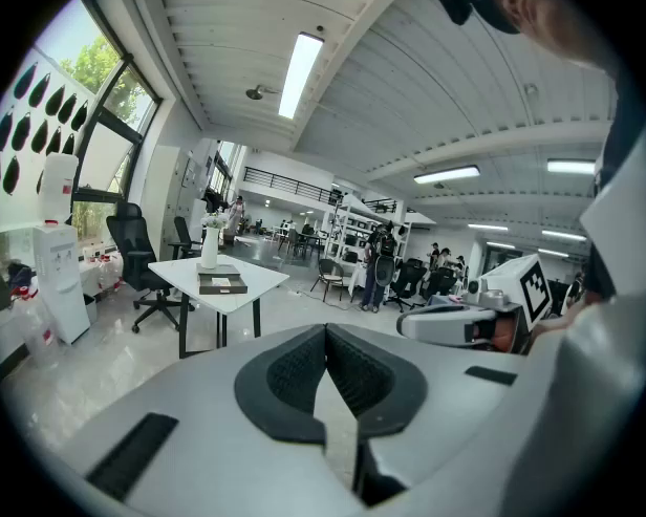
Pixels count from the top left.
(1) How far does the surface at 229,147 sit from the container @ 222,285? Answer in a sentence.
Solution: That's roughly 21.2 feet.
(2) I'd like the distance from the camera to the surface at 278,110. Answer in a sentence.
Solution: That's 6.2 feet.
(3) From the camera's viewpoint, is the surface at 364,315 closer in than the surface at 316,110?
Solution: no
